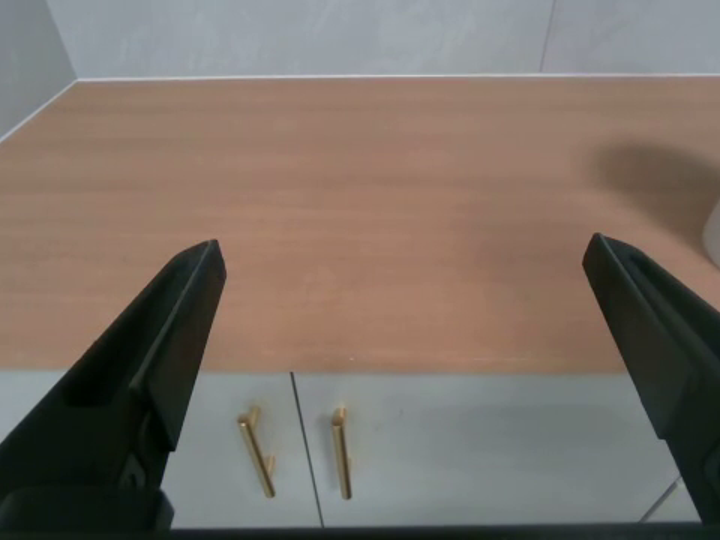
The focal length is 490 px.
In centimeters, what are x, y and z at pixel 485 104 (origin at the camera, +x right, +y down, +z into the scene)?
(18.9, -25.0, 73.3)

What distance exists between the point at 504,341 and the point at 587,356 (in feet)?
0.212

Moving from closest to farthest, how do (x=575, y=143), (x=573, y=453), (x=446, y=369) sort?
(x=446, y=369), (x=573, y=453), (x=575, y=143)

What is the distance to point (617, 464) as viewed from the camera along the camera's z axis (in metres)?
0.514

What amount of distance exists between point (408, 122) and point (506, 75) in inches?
9.57

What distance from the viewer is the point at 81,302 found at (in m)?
0.446

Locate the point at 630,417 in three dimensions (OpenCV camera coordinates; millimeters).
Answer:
(251, 136, 442)

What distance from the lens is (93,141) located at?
67.2 cm

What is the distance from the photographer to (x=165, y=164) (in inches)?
24.38

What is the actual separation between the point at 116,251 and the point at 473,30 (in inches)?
24.14

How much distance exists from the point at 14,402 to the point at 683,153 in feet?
2.584

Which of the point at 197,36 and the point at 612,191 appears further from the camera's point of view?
the point at 197,36

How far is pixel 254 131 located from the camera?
679 mm

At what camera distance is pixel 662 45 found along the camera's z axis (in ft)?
2.525

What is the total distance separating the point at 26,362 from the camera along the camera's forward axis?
0.400m

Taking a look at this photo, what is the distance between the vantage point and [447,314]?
419mm

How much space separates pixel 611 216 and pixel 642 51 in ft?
1.424

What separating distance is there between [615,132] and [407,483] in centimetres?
53.7

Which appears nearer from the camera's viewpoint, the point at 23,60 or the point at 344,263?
the point at 344,263

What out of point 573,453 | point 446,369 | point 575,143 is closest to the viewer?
point 446,369

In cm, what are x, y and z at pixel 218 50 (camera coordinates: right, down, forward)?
(-22.8, -35.5, 79.6)

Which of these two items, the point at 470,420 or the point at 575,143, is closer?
the point at 470,420

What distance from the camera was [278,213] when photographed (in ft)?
1.751
